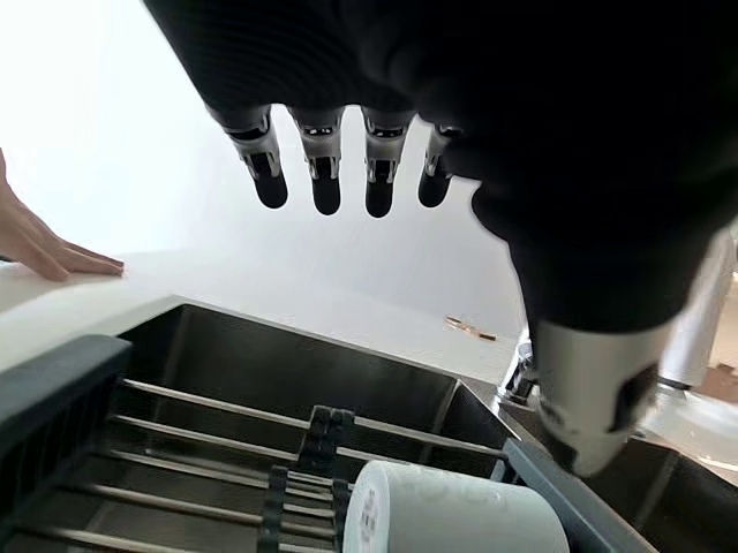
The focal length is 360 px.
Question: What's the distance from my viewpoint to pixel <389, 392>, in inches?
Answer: It's 19.3 in away.

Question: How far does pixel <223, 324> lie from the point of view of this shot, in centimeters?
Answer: Maybe 45.6 cm.

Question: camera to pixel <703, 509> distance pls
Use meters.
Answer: Maybe 0.440 m.

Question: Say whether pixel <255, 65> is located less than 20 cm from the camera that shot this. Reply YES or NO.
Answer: YES.

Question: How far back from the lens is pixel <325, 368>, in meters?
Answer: Maybe 0.477 m.

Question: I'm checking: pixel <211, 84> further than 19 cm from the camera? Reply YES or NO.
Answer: NO.

